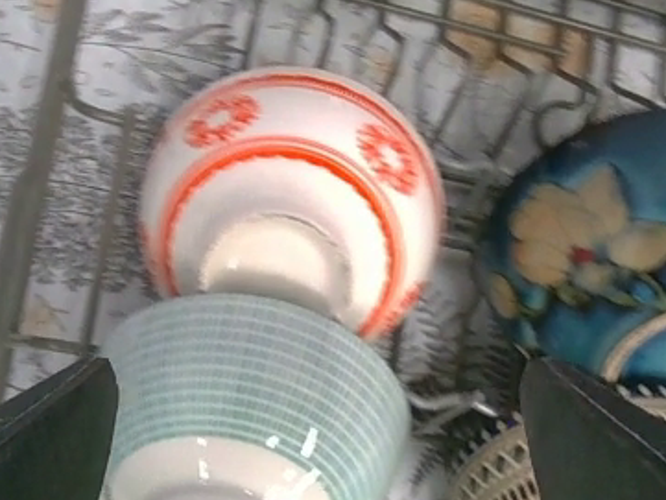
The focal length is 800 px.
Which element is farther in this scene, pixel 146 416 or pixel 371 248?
pixel 371 248

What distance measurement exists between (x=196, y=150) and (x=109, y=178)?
0.079 m

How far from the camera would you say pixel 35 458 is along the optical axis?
0.348 ft

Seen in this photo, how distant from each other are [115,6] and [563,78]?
0.664ft

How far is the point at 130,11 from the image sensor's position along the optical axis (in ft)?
1.090

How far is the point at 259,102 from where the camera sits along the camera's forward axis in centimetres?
26.0

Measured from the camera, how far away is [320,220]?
0.811 ft

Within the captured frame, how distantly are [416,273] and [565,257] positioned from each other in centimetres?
5.1

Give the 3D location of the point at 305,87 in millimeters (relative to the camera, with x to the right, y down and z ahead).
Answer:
(-9, -54, 266)

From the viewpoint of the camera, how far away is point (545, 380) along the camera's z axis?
13.4 centimetres

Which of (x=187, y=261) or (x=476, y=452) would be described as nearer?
(x=187, y=261)

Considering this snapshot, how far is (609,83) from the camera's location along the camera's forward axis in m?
0.378

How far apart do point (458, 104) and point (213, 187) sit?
15.4cm

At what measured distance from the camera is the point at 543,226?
275 millimetres

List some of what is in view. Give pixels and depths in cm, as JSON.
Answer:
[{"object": "ribbed pale-teal bowl", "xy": [261, 408], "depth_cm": 22.9}]

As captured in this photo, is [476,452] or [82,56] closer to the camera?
[476,452]

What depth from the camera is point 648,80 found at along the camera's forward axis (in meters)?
0.390

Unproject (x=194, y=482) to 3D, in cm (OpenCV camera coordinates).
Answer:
(-4.0, 6.7, 22.6)
